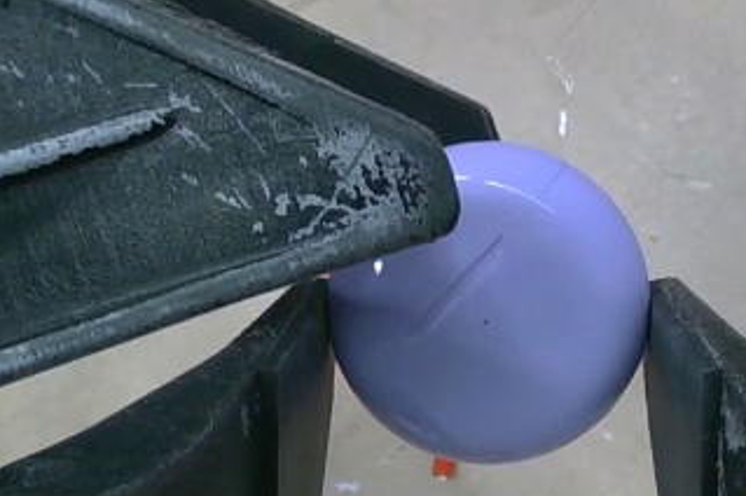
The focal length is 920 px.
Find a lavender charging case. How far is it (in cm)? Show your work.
Location: (489, 305)
Edges: (390, 428), (606, 195)
Size in the image = sqrt((606 - 390)^2 + (428 - 195)^2) = 318 px
Physical size ≈ 4.7 cm
Distance from the camera = focal length * physical size / size in the image = 920 * 4.7 / 318 = 13.6 cm
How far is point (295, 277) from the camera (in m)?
0.111
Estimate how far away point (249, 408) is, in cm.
9.6
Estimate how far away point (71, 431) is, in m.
0.337
